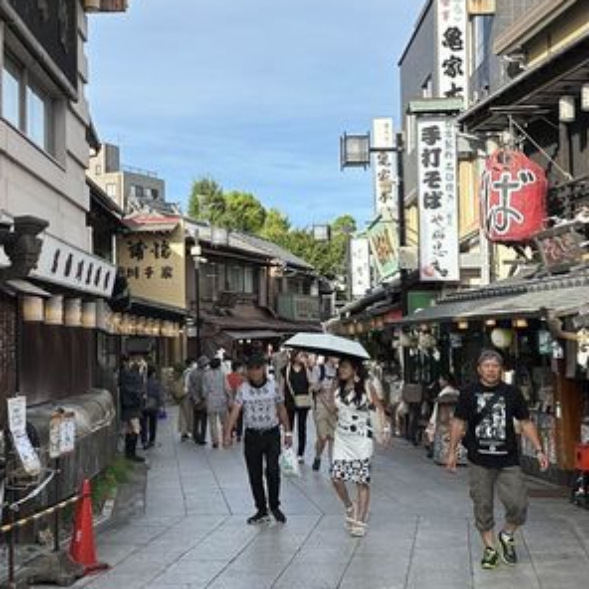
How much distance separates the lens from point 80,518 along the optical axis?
1164 cm

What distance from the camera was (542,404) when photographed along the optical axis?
65.8ft

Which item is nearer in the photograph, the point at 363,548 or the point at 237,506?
the point at 363,548

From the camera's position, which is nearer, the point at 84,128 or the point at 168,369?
the point at 84,128

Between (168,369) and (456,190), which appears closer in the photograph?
(456,190)

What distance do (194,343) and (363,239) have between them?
420 inches

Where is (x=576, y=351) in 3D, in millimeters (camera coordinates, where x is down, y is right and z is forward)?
(779, 3901, 17268)

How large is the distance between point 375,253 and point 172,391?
8917 mm

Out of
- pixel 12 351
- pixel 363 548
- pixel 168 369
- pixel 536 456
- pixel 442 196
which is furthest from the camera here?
pixel 168 369

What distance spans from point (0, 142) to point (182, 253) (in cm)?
2278

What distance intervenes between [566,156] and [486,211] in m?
1.67

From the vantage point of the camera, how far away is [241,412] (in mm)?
14225

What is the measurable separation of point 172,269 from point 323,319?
1541 inches

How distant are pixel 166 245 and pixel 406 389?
11.8 m

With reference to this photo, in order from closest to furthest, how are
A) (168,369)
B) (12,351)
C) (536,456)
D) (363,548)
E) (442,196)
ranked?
(363,548), (12,351), (536,456), (442,196), (168,369)

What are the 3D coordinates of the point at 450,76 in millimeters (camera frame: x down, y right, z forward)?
(-5117, 3642, 28462)

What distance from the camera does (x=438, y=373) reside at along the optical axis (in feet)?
94.0

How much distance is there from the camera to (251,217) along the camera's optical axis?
2998 inches

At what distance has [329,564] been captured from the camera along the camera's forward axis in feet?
38.2

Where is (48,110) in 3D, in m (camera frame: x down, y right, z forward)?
(-3.13, -4.17, 20.06)

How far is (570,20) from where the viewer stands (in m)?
21.0

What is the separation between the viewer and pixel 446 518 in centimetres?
1514

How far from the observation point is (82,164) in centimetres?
2231
